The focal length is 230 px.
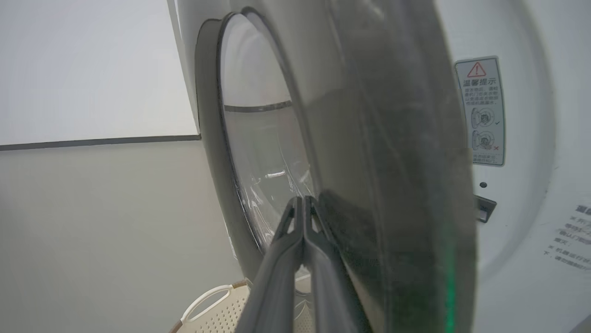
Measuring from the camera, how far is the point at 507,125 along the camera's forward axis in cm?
12.7

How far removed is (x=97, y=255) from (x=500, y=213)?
96.2 cm

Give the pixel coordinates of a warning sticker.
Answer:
(479, 111)

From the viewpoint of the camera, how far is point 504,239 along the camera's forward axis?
0.145m

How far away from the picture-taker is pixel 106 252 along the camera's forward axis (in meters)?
0.708

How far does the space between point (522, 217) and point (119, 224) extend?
1.050m

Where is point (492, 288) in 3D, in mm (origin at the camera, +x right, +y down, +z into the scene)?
(147, 90, 158)

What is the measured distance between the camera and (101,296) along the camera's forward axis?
58.4 cm

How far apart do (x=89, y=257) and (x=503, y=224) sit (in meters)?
0.968

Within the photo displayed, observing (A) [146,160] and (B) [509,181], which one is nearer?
(B) [509,181]

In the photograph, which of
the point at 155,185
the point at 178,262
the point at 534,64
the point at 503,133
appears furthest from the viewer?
the point at 155,185

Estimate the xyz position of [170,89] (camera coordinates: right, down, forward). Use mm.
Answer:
(-840, -523, 1556)

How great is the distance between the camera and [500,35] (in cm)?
11.2

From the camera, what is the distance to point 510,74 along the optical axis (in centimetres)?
11.5

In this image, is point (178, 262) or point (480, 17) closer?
point (480, 17)

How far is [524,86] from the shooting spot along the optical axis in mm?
112

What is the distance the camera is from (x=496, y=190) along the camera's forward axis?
0.143 meters

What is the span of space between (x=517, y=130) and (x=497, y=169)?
0.100 feet
